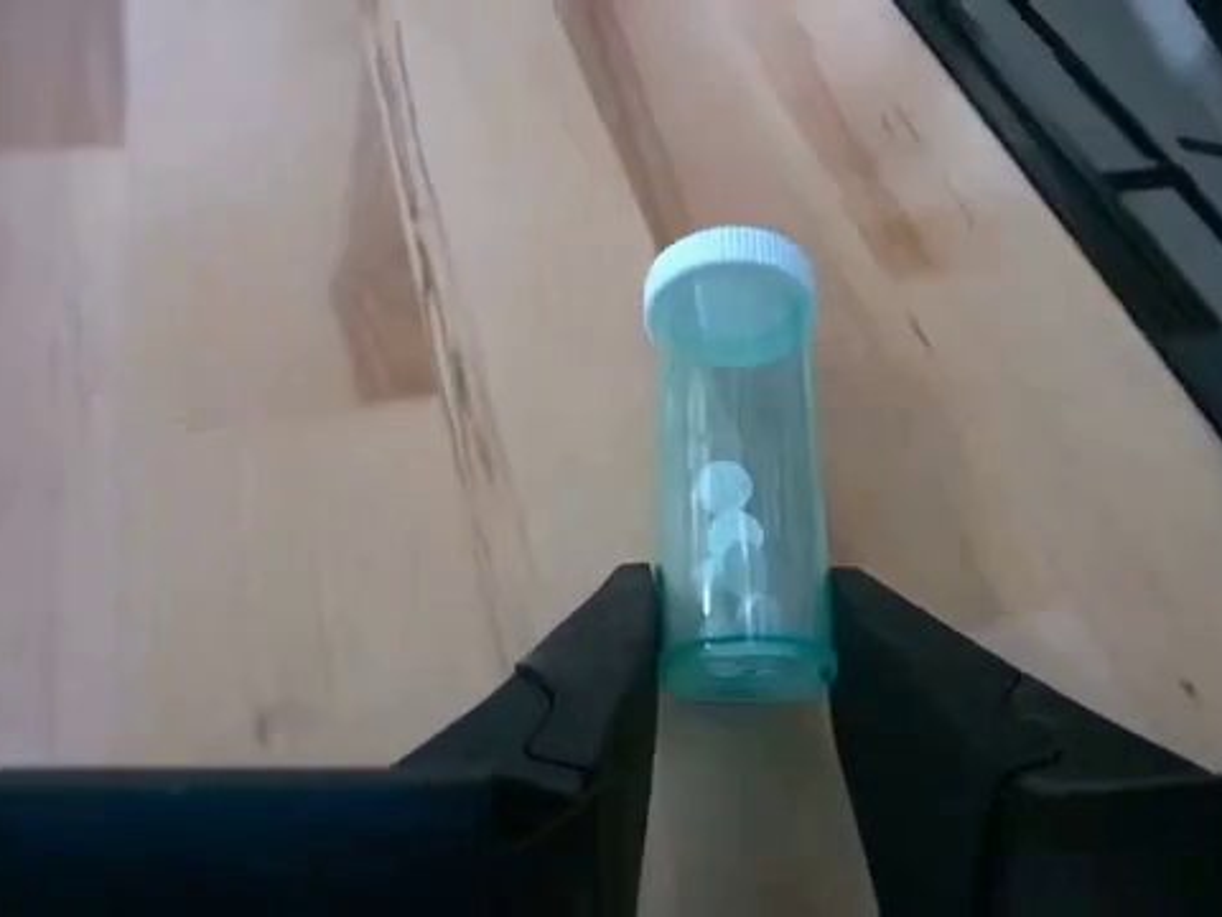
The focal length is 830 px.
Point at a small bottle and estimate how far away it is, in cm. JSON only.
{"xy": [729, 278], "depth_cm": 11.5}
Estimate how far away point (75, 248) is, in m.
0.13
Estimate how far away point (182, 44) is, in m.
0.16
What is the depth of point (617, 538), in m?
0.12
